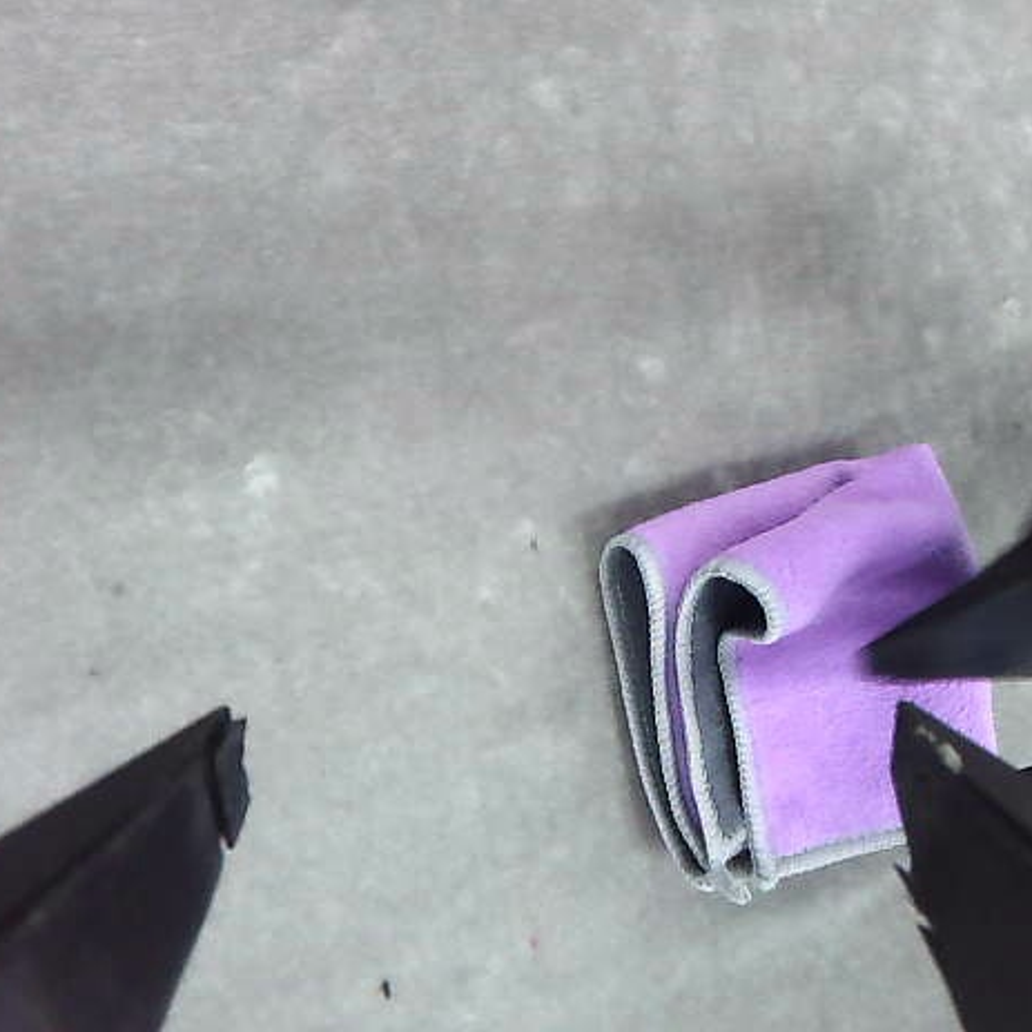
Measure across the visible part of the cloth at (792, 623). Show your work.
Actual span: about 12.0 cm
Opposite edges: (750, 486), (864, 850)
Span in the image = sqrt((864 - 750)^2 + (850 - 486)^2) = 381 px
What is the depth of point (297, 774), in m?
0.26
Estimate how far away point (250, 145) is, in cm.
26.8
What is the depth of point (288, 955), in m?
0.26
